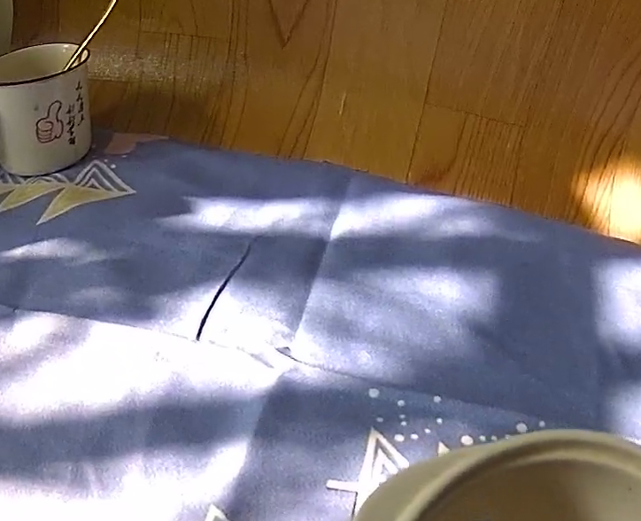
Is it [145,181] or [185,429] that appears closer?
[185,429]

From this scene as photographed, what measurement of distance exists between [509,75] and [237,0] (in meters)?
0.249

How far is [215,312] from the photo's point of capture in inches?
15.87

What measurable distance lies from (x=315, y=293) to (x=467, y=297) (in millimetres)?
104

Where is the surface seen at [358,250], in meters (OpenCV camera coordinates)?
(0.027, -0.007, 0.469)

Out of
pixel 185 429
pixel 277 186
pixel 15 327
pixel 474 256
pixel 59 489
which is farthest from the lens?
pixel 277 186

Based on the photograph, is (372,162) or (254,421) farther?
(372,162)

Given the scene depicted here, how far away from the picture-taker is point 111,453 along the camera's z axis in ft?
1.037

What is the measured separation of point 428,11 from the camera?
53.3 centimetres

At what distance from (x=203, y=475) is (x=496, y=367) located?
18.9 cm

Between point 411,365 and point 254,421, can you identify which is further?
point 411,365

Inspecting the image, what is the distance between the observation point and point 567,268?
483 millimetres

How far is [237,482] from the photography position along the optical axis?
30.7 centimetres

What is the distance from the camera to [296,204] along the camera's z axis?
51.2 cm

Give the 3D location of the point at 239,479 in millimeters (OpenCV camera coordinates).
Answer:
(-41, 106, 309)

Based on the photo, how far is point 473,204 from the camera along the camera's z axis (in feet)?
1.783

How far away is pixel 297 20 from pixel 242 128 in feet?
0.361

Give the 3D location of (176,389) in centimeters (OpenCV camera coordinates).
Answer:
(-8.0, 6.9, 35.2)

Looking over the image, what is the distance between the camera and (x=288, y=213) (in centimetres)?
50.1

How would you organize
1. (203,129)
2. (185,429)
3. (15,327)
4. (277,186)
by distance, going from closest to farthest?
(185,429) < (15,327) < (277,186) < (203,129)

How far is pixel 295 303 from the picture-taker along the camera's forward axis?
41.7 centimetres

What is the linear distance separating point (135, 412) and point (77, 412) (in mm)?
33

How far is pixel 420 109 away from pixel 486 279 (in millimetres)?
196
